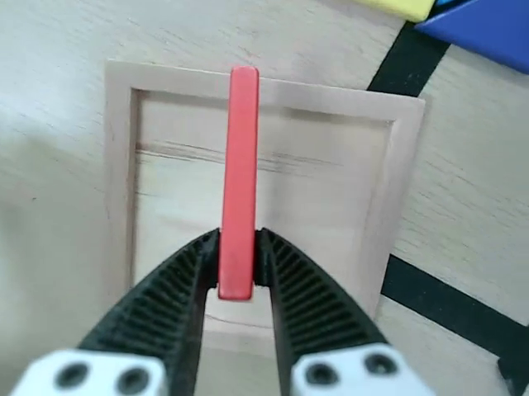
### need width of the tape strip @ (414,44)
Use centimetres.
about 2 centimetres

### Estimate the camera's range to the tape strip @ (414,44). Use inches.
about 6 inches

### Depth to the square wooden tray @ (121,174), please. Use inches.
about 6 inches

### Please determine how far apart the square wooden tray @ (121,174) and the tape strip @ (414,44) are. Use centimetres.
about 13 centimetres

